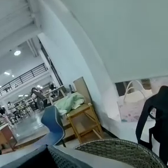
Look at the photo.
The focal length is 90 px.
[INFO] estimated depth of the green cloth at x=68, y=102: 1.07 m
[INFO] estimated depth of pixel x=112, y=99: 1.12 m
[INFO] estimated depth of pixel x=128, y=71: 0.85 m
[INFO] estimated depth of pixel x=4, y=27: 1.35 m
